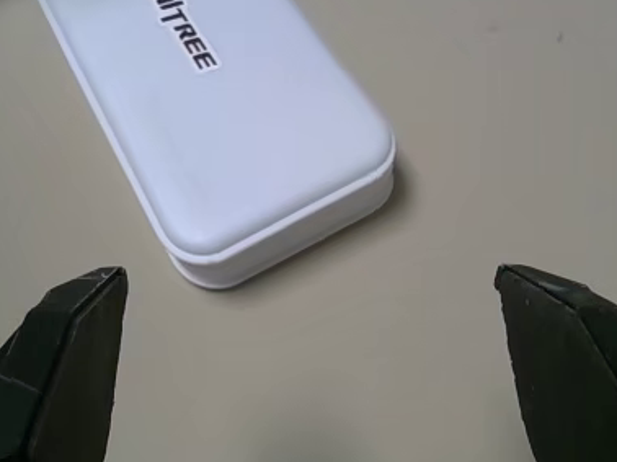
The distance between the camera and the spot at pixel (359, 147) comes out to 22.1 cm.
The distance between the camera and the case located at (224, 106) comes out to 22.9 cm.
The distance between the camera and the spot at pixel (319, 275) comes out to 22.5 cm.
The distance between the camera and the spot at pixel (335, 154) comes out to 22.0 cm.
The distance between the camera and the spot at pixel (337, 7) comes out to 27.8 cm.
The distance between the camera and the spot at pixel (399, 155) comes out to 24.5 cm.
Checking the spot at pixel (407, 459) against the spot at pixel (588, 328), the one with less depth is the spot at pixel (588, 328).
